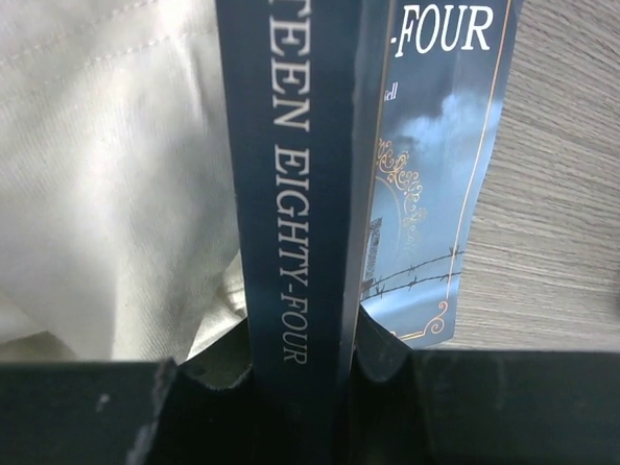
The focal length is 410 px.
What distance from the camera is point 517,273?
225 millimetres

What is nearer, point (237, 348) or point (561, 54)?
point (237, 348)

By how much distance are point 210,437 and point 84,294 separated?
91 mm

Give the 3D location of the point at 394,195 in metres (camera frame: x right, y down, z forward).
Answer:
(0.031, -0.014, 0.151)

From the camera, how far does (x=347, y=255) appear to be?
0.06 m

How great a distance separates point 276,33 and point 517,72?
0.529ft

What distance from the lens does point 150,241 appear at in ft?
0.38

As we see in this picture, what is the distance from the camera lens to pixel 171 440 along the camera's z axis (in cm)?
3.0

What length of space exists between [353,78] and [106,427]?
44 millimetres

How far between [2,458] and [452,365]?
3.4 centimetres

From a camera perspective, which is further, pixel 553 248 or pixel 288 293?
pixel 553 248

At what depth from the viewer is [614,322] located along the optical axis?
27.1 cm

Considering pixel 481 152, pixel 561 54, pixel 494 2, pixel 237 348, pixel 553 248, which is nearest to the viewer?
pixel 237 348

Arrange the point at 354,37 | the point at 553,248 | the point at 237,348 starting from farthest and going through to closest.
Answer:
the point at 553,248, the point at 237,348, the point at 354,37

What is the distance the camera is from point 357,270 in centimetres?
6.7

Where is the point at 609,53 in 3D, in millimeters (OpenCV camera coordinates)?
(135, -81, 181)

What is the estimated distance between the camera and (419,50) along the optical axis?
5.11 inches

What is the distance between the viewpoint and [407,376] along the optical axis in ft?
0.11

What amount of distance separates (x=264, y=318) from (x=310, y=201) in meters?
0.02

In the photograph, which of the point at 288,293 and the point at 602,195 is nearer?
the point at 288,293

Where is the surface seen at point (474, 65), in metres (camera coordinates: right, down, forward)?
(0.056, -0.057, 0.138)

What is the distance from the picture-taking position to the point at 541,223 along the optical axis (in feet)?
0.70

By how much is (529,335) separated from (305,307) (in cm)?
23.5
